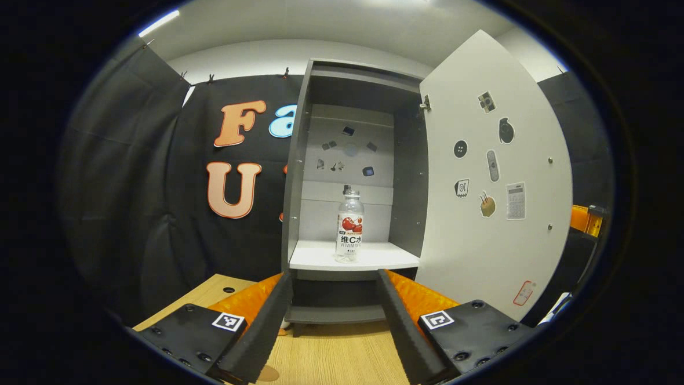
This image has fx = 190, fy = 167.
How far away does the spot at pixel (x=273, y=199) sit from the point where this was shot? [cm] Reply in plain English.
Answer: The spot at pixel (x=273, y=199) lies at roughly 81.7 cm from the camera.
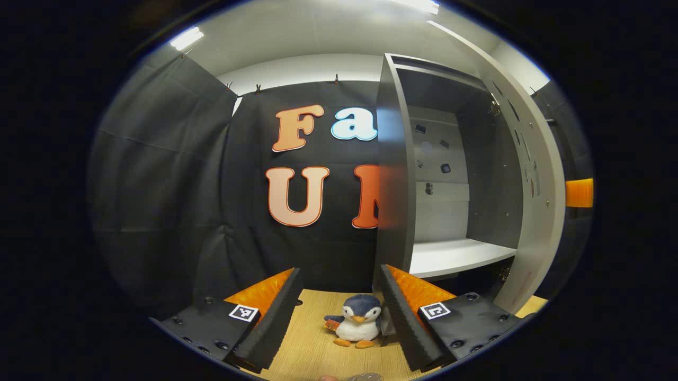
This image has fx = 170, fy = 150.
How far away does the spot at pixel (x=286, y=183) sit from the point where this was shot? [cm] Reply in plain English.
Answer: The spot at pixel (x=286, y=183) lies at roughly 77.3 cm from the camera.
